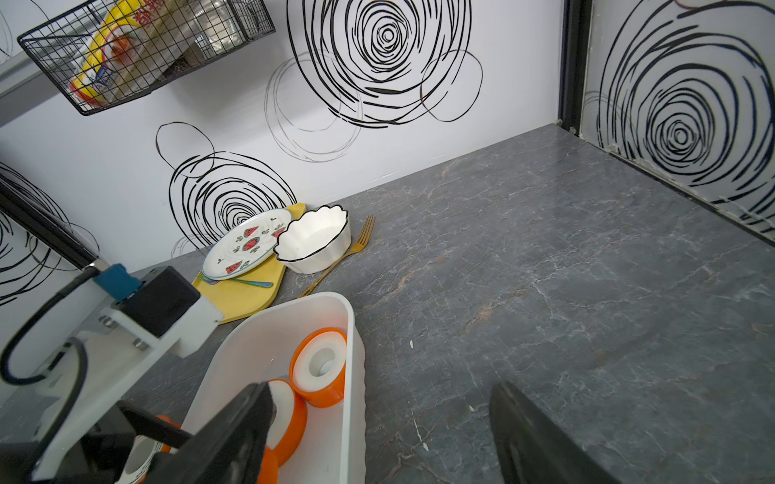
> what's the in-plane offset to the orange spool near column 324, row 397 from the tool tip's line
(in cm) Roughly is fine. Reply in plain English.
In the wrist camera view, aligning the jaws with the orange spool near column 324, row 397 takes a move of 6 cm to the left and 16 cm down.
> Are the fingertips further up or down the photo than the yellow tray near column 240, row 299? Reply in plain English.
The fingertips are further down in the photo.
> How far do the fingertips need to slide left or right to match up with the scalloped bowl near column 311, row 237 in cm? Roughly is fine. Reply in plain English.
The arm's lateral step to align the jaws with the scalloped bowl is 14 cm to the left.
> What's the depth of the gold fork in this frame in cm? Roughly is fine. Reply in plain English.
Measured from the camera, the gold fork is 46 cm away.
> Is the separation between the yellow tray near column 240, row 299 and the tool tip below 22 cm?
No
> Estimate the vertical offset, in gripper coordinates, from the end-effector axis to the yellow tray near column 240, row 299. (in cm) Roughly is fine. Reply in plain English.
The gripper's vertical error to the yellow tray near column 240, row 299, expressed in its own frame, is 20 cm down.
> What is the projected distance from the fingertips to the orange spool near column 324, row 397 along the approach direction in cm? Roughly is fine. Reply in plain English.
Projected onto the approach axis, the distance from the fingertips to the orange spool near column 324, row 397 comes to 11 cm.
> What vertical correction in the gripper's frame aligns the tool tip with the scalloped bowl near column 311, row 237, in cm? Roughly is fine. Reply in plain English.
The TCP, moving up or down in the gripper's frame to center on the scalloped bowl near column 311, row 237, needs to go 14 cm down.
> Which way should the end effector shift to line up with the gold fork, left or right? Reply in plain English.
Relative to the end effector, the gold fork falls on the left.
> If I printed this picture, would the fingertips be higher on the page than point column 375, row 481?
Yes.
